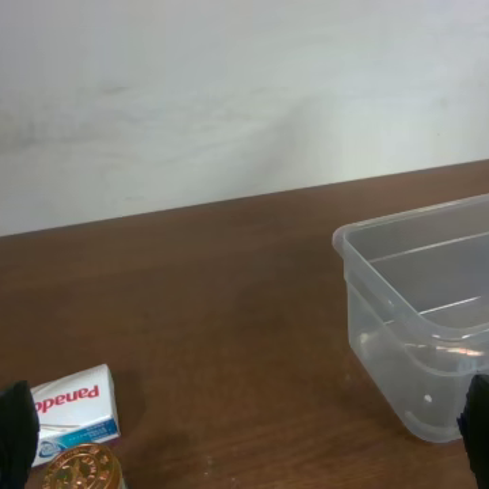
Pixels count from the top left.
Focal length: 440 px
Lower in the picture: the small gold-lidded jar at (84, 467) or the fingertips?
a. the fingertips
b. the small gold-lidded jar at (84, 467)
b. the small gold-lidded jar at (84, 467)

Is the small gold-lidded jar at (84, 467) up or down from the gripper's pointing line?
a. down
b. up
a. down

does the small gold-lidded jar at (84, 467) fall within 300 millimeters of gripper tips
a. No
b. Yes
b. Yes

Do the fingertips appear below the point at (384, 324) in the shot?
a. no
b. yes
b. yes

